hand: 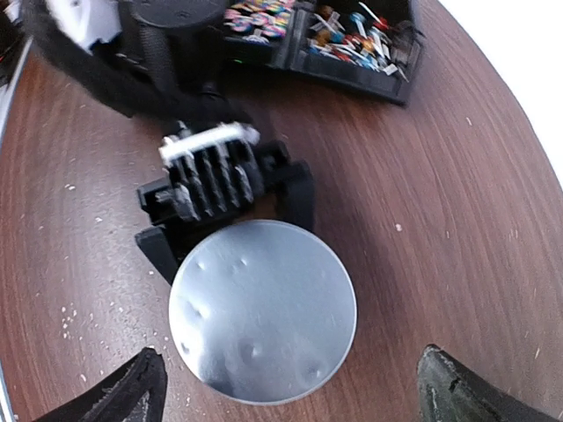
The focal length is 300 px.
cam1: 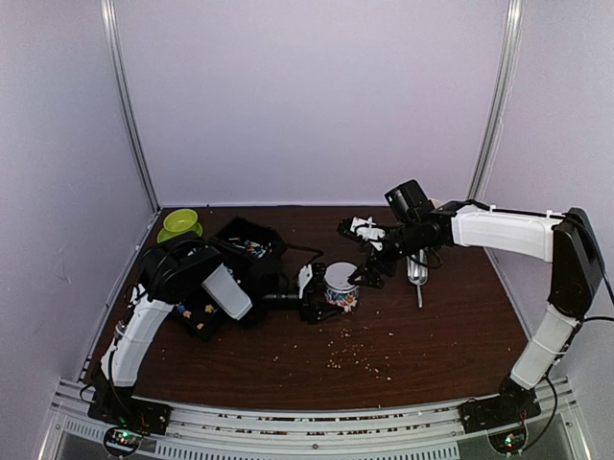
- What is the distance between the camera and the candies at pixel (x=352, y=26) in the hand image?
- It's 32.6 cm away.
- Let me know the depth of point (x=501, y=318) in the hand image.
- Roughly 22.8 cm from the viewpoint.
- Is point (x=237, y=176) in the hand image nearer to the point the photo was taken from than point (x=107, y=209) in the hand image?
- yes
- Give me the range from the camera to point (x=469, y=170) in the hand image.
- The depth is 27.8 cm.
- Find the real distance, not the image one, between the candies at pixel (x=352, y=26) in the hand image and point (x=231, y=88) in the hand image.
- That's roughly 18.2 cm.
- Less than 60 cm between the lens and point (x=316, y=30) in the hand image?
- yes
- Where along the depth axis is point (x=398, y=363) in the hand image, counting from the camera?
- The camera is 21.1 cm from point (x=398, y=363) in the hand image.
